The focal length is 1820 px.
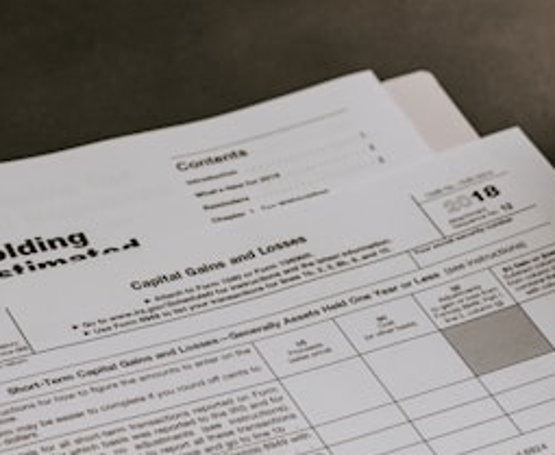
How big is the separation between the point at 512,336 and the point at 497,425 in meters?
0.05

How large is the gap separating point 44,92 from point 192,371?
208 millimetres

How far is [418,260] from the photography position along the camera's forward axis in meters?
0.72

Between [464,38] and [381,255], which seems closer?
[381,255]

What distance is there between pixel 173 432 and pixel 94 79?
24 cm

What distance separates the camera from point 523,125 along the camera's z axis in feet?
2.66

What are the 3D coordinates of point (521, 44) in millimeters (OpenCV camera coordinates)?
(114, -85, 855)

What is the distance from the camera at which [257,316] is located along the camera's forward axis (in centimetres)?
69

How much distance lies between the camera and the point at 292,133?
782 millimetres

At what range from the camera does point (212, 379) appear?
2.16 ft

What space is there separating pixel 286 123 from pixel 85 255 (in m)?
0.12

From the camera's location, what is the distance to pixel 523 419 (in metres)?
0.65

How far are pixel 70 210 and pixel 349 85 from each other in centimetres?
15

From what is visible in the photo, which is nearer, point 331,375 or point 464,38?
point 331,375

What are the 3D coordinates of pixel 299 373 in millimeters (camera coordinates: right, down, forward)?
(8, 53, 665)

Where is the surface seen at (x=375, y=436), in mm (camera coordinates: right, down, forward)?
(35, 74, 641)

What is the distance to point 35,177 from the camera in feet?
2.48

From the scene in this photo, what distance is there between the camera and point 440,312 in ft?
2.28

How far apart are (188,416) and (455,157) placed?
7.4 inches

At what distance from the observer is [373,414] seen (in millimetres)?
650
